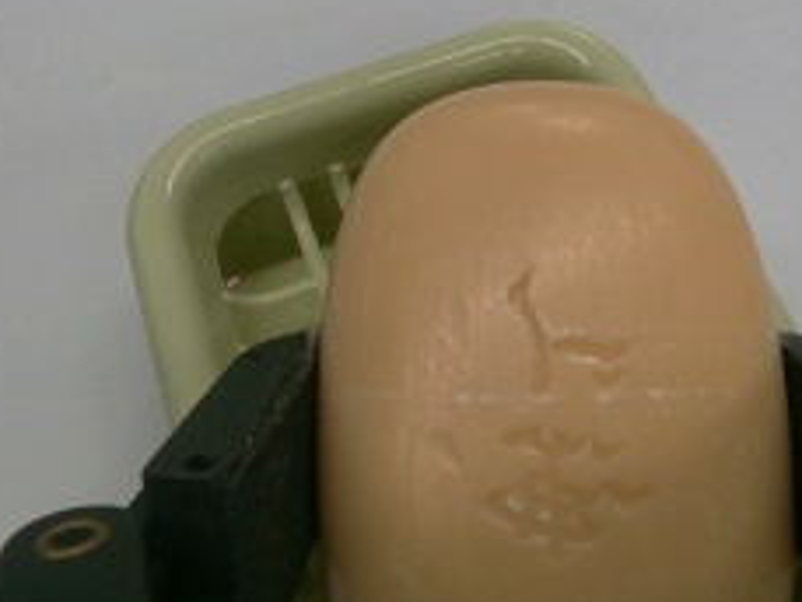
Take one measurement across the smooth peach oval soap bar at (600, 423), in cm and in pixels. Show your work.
Actual size ≈ 5.0 cm
Edges: (320, 423), (782, 423)
Size in the image = 782 - 320 = 462 px
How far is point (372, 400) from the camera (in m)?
0.078
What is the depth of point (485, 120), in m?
0.088
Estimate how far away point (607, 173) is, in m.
0.083
